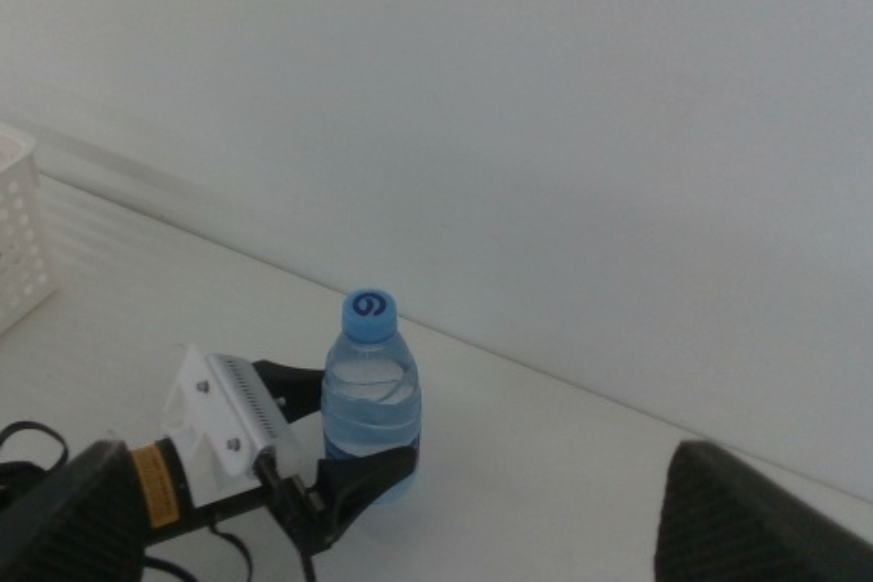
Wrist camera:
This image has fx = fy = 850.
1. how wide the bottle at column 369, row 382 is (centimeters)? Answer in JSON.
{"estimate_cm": 5.4}
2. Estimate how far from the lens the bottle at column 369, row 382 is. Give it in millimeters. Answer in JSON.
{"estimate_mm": 492}
